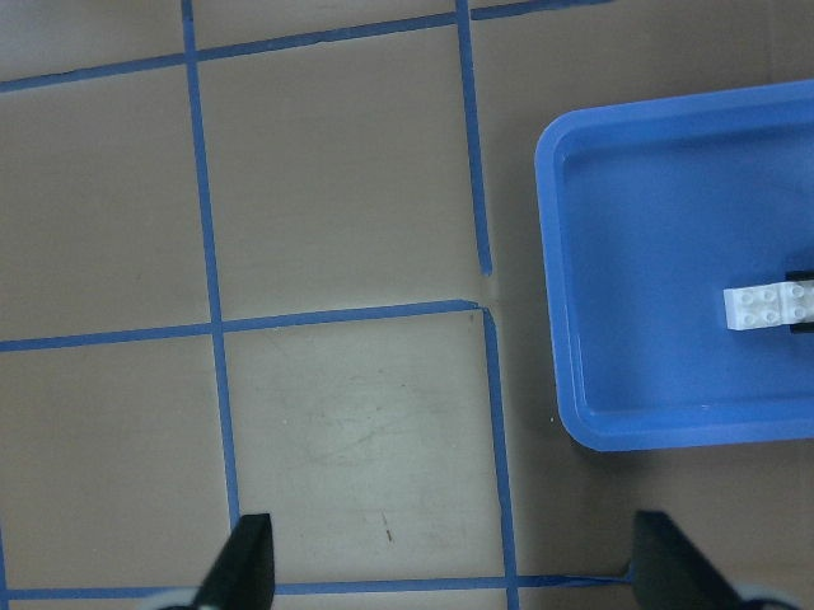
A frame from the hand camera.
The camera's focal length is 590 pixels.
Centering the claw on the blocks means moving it 257 mm to the right and 25 mm up.
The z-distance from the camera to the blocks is 450 mm.
